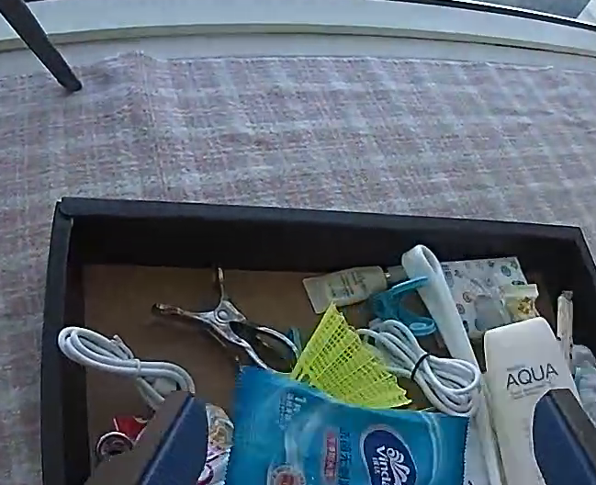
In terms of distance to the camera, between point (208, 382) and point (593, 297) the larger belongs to point (593, 297).
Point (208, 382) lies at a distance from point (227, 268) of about 2.8 inches.
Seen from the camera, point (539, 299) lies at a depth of 15.2 inches.
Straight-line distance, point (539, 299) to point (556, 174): 6.1 inches.
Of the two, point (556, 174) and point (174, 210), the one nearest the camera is point (174, 210).
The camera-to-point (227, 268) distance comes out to 13.0 inches.
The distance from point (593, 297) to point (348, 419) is 8.6 inches.
